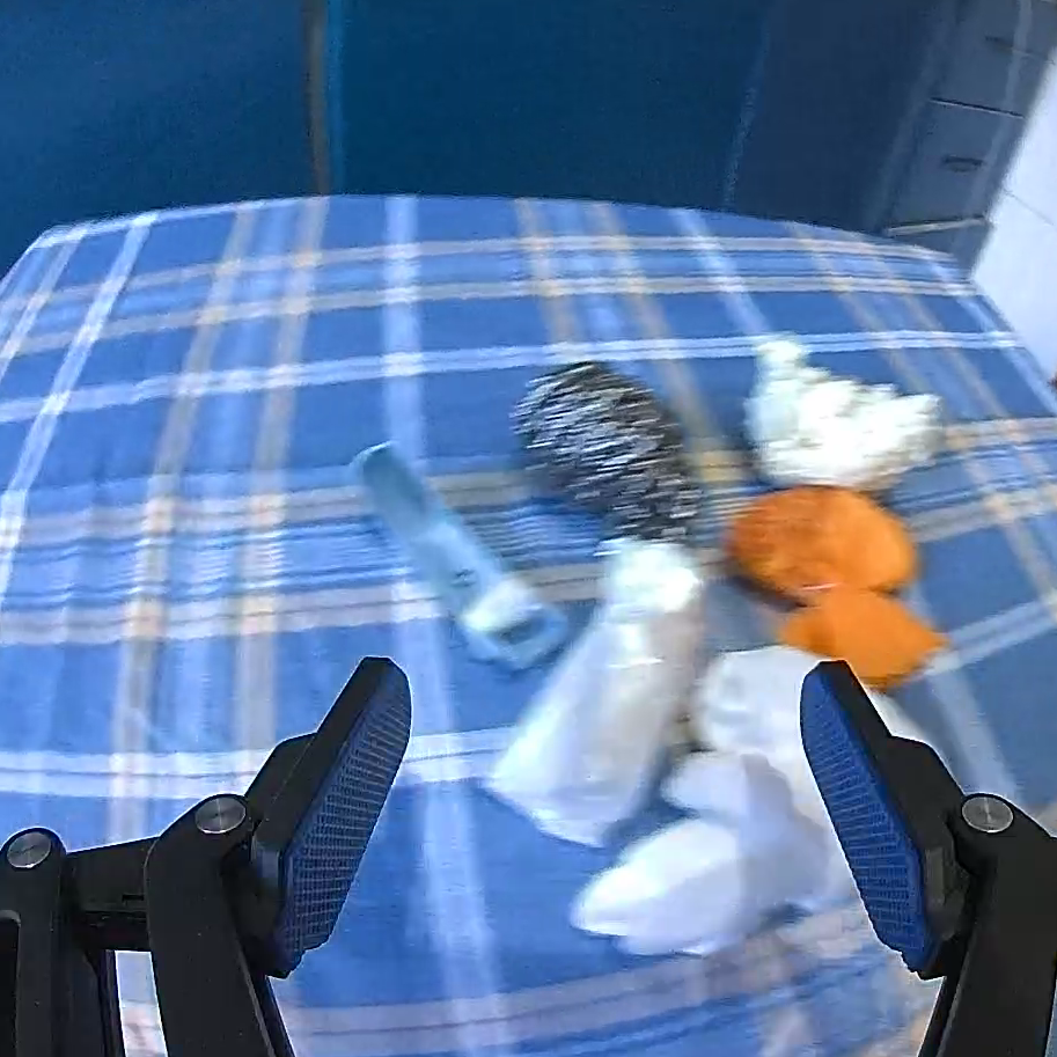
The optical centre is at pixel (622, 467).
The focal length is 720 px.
Tell me the coordinates of the pale blue peeler in the camera's frame of reference, where the axes are x right, y down, z forward, in mm. [-45, 21, 203]
Determine the 3D coordinates of the metal scourer in the camera frame, defined as x right, y down, z forward, and express them in mm. [0, -11, 200]
Estimate where the white wad is relative to the camera in 3D, returning x, y, z in mm with axes x right, y down, z forward. [67, -20, 211]
